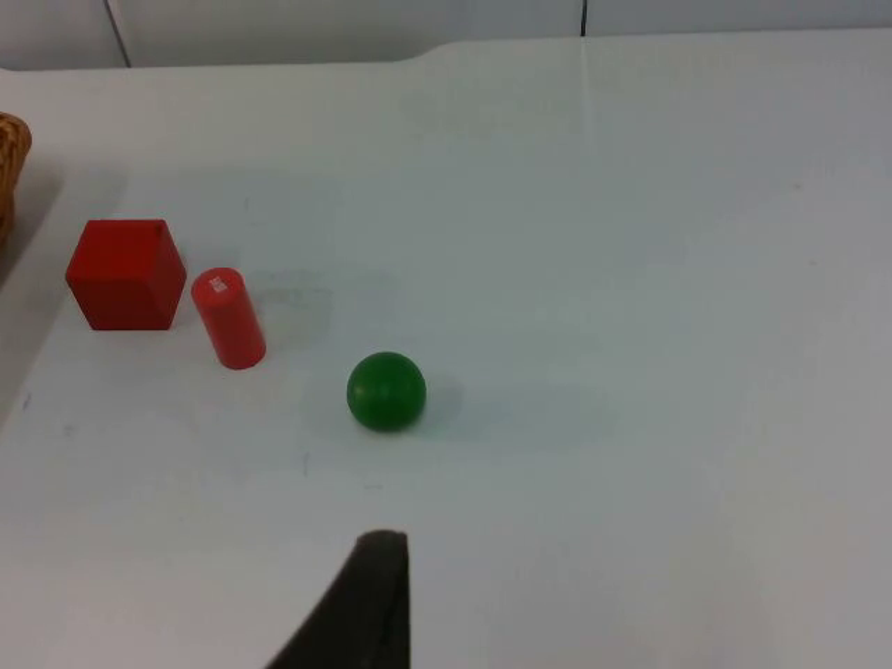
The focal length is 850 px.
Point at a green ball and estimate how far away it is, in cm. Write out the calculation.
Pixel: (386, 392)
Opposite edges: (386, 351), (386, 431)
Span in the image = 431 - 351 = 80 px
Physical span ≈ 4.3 cm
Depth = focal length * physical span / span in the image = 850 * 4.3 / 80 = 45.7 cm
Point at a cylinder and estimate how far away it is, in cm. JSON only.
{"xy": [230, 318], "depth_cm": 47.1}
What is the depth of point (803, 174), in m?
0.59
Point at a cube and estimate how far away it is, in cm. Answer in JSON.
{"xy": [127, 273], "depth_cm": 49.2}
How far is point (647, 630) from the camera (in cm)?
39.2
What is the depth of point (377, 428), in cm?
46.0
